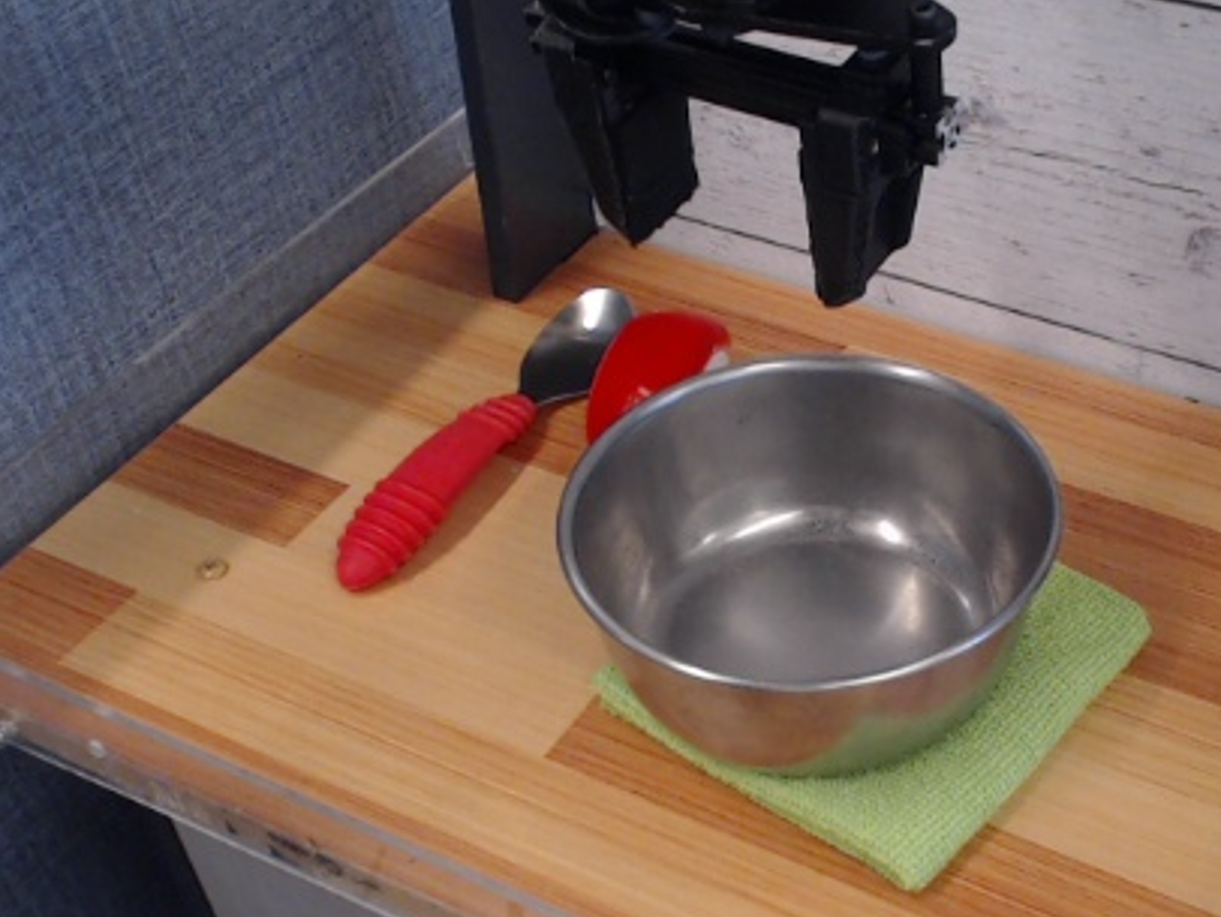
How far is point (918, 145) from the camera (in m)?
0.36
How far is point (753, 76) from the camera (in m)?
0.37
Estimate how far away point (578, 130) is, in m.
0.39
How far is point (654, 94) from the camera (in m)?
0.40
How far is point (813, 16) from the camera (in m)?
0.35
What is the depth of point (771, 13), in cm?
34.9
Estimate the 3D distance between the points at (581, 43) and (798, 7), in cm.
5.3
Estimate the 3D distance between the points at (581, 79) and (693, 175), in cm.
4.8
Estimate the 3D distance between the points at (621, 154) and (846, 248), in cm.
5.8
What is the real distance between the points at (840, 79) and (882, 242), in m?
0.05
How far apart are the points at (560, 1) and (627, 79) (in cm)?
2.0
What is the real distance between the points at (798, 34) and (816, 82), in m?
0.02
